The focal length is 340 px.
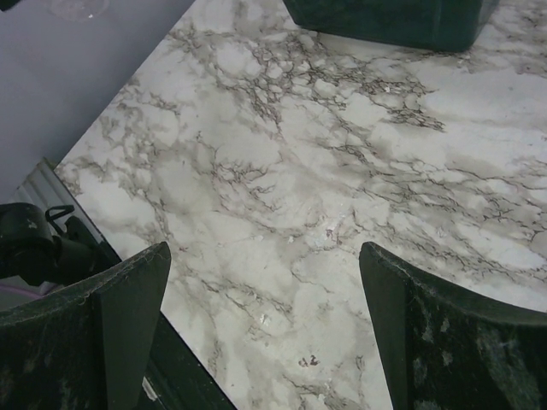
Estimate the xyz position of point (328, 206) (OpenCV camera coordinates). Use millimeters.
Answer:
(61, -1, 391)

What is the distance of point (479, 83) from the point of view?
37.4cm

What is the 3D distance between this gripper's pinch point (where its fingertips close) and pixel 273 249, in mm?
252

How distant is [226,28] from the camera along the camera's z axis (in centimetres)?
58.3

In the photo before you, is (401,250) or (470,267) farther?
(401,250)

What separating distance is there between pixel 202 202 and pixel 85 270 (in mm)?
196

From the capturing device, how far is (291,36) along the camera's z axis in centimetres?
51.5

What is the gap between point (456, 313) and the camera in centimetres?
7.1

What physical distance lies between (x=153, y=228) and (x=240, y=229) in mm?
144

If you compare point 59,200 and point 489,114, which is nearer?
point 489,114

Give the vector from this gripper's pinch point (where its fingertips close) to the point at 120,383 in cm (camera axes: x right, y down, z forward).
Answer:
(-4.3, 3.5, -4.6)

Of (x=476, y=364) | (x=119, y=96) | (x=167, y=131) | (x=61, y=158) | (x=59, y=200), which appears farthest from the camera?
(x=61, y=158)

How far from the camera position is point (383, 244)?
1.156ft

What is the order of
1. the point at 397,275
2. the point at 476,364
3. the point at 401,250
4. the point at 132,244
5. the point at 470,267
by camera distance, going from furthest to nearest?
the point at 132,244 → the point at 401,250 → the point at 470,267 → the point at 397,275 → the point at 476,364

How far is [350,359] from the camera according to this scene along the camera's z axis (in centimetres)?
32.6

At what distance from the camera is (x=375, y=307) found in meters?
0.124

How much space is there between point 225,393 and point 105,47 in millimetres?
628

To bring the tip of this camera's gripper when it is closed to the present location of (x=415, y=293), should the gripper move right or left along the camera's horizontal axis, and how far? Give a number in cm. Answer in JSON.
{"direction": "right", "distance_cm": 4.3}

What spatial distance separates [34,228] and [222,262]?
230mm

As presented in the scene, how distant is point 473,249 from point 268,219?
223 millimetres

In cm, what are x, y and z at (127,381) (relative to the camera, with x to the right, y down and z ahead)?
(-4.8, 5.7, 10.8)

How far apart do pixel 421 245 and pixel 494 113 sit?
166mm

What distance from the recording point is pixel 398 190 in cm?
36.6

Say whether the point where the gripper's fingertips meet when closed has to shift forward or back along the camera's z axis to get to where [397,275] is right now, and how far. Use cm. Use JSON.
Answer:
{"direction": "back", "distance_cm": 4.7}

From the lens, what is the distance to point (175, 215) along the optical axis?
47.5 cm

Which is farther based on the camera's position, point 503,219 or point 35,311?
point 503,219

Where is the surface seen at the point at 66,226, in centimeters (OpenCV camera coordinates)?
(-34.8, 3.2, 55.1)
